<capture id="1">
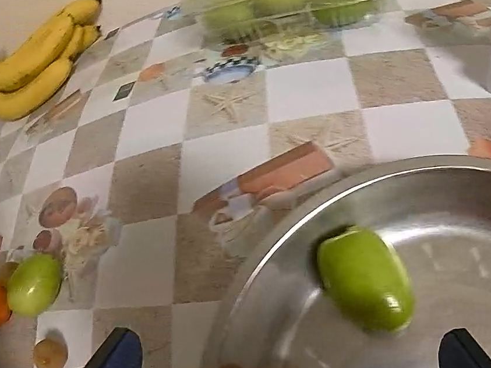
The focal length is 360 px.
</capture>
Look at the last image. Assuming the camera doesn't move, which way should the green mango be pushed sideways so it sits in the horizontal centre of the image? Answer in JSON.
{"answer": "left"}
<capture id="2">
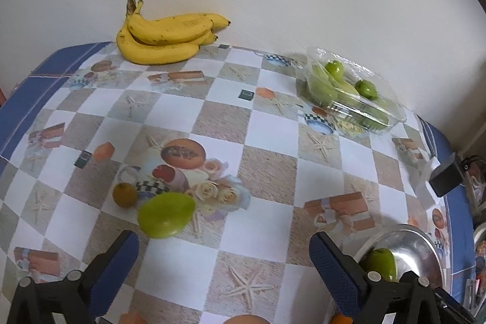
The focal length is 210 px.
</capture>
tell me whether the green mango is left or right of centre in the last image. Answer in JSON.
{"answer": "left"}
